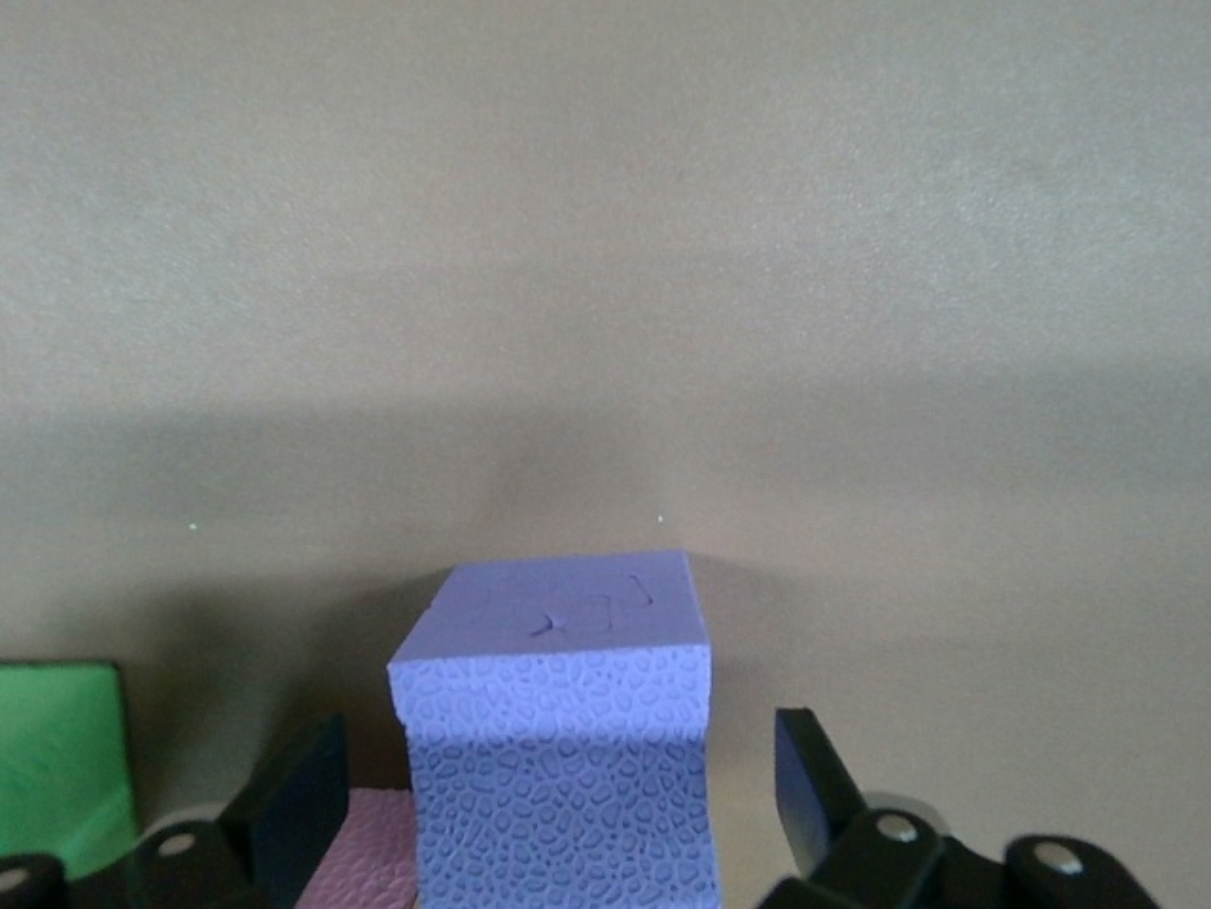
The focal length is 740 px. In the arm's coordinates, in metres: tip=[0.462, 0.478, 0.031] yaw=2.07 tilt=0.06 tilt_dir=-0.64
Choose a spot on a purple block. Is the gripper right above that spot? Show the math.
Purple block: at (561, 748)
Where the gripper would land: (561, 724)
Error right in the picture ≈ 0.004 m
Error up in the picture ≈ 0.012 m (as if seen from straight overhead; perspective puts the point's pixel below the landing spot)
Picture right, in the arm's axes = (cos(yaw), sin(yaw)) = (cos(2.07), sin(2.07)) = (-0.479, 0.878)
Picture up, in the arm's axes = (-sin(yaw), cos(yaw)) = (-0.878, -0.479)
Move = error right × picture right + error up × picture up = 0.004 × (-0.479, 0.878) + 0.012 × (-0.878, -0.479) = (-0.012, -0.002) m
Target = tip + move = (0.462, 0.478) + (-0.012, -0.002) = (0.450, 0.476) m
Length of the move = √((-0.012)² + (-0.002)²) = 0.012 m
Lined up (within 0.02 m)? 0.012 < 0.02, so yes
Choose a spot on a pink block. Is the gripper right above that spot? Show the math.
Pink block: at (369, 847)
Where the gripper would land: (561, 724)
Error right in the picture ≈ -0.052 m
Error up in the picture ≈ -0.043 m
Picture right, in the arm's axes = (cos(yaw), sin(yaw)) = (cos(2.07), sin(2.07)) = (-0.479, 0.878)
Picture up, in the arm's axes = (-sin(yaw), cos(yaw)) = (-0.878, -0.479)
Move = error right × picture right + error up × picture up = -0.052 × (-0.479, 0.878) + (-0.043) × (-0.878, -0.479) = (0.063, -0.025) m
Target = tip + move = (0.462, 0.478) + (0.063, -0.025) = (0.525, 0.453) m
Length of the move = √(0.063² + (-0.025)²) = 0.068 m
Lined up (within 0.02 m)? 0.068 ≥ 0.02, so no
